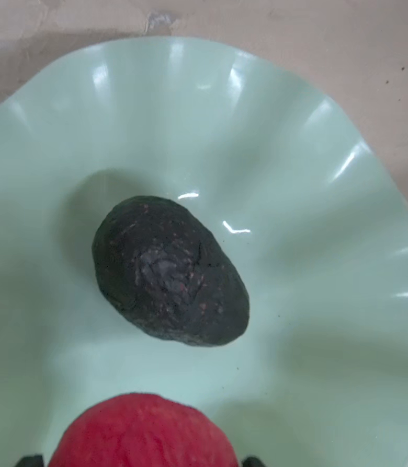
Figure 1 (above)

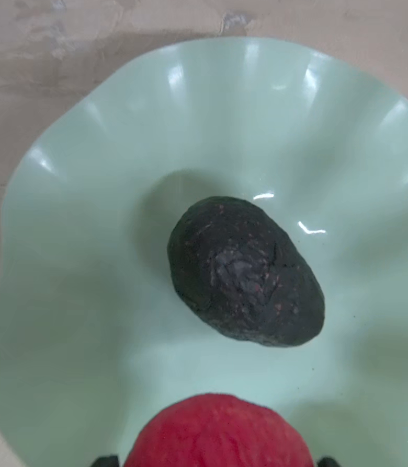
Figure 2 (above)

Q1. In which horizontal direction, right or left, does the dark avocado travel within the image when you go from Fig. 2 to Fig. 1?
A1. Left.

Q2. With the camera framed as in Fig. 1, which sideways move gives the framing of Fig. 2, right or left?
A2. Left.

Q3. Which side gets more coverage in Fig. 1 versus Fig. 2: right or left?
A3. Right.

